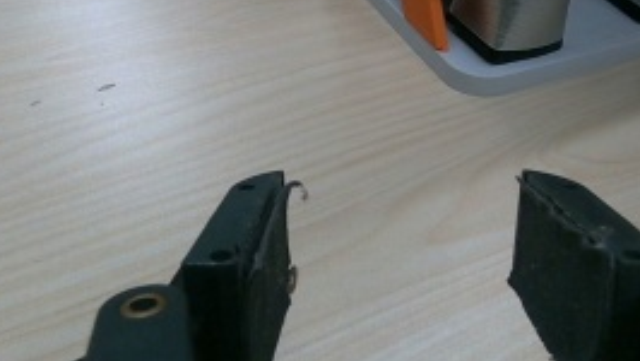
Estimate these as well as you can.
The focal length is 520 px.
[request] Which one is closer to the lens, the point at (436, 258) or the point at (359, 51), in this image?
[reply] the point at (436, 258)
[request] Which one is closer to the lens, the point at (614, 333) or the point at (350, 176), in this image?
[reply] the point at (614, 333)
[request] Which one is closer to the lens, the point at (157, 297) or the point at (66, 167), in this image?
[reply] the point at (157, 297)
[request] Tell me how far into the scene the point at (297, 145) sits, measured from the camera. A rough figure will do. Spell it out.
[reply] twenty-four centimetres
